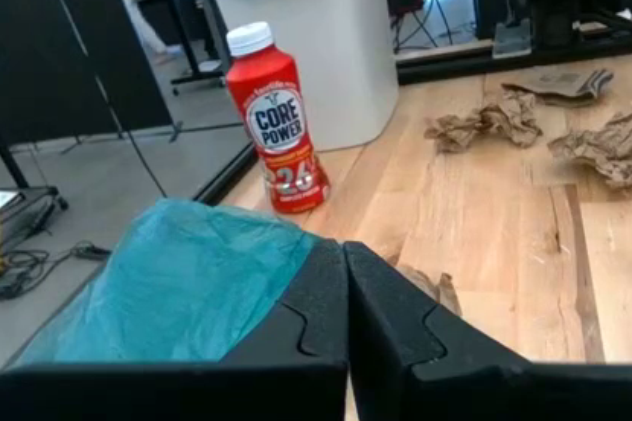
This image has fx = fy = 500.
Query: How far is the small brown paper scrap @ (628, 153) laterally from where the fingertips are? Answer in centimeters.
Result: right 26.4
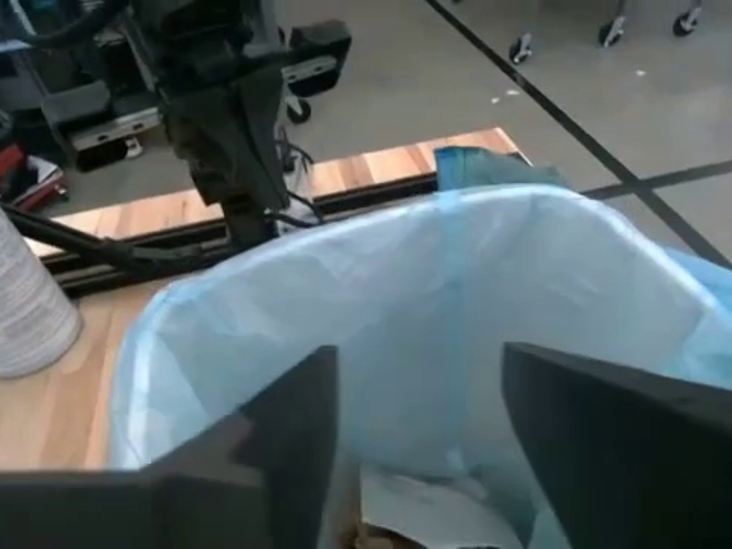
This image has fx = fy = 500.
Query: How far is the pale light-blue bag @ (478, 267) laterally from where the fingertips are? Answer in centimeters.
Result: right 3.5
